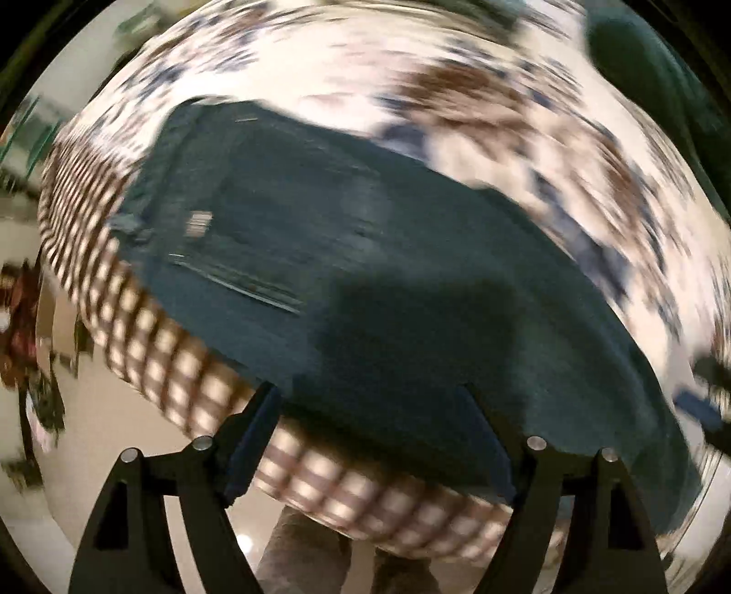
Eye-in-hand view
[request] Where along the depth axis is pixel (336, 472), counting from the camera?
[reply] 0.160 m
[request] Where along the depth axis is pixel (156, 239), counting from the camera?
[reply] 0.181 m
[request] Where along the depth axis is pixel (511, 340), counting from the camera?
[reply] 0.163 m
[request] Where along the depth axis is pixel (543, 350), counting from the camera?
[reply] 0.161 m
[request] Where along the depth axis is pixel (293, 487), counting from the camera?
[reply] 0.162 m
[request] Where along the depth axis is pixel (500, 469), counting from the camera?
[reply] 0.065 m
